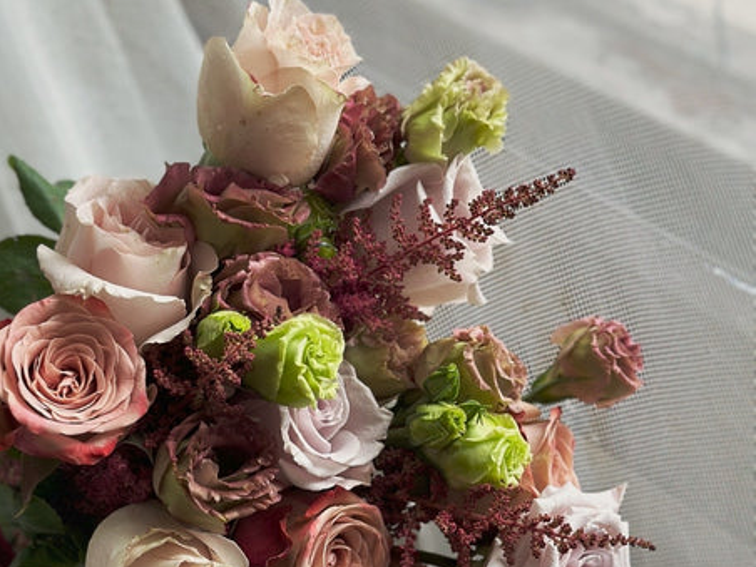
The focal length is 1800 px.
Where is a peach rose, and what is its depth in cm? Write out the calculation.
Pixel: (129, 258)
Edge pixels: (66, 206), (194, 311)
Span in pixels = √((194 − 66)² + (311 − 206)²) = 166 px
Real span ≈ 5.9 cm
Depth = focal length × real span ÷ span in pixels = 1800 × 5.9 ÷ 166 = 64.0 cm
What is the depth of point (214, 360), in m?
0.619
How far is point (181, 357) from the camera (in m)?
0.650
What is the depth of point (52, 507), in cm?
69.7
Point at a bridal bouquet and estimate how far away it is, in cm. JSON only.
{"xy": [296, 407], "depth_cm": 62.7}
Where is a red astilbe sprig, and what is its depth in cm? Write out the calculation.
Pixel: (412, 246)
Edge pixels: (332, 293), (572, 169)
Span in pixels = √((572 − 332)² + (293 − 169)²) = 270 px
Real span ≈ 9.9 cm
Depth = focal length × real span ÷ span in pixels = 1800 × 9.9 ÷ 270 = 66.0 cm
